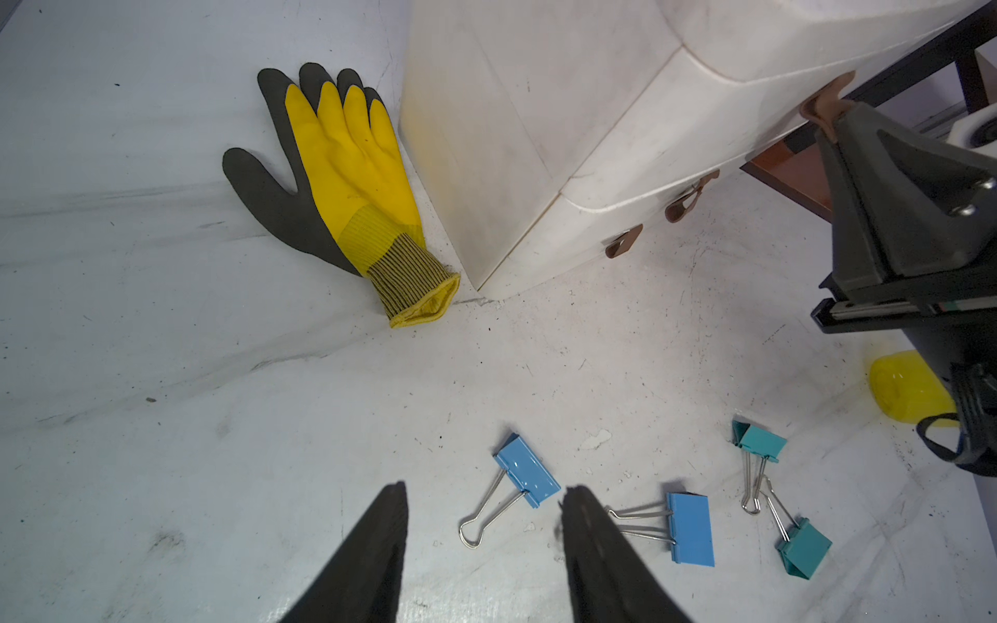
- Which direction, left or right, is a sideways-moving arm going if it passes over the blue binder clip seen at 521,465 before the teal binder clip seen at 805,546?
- right
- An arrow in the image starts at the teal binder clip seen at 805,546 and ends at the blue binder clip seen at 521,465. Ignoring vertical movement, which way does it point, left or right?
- left
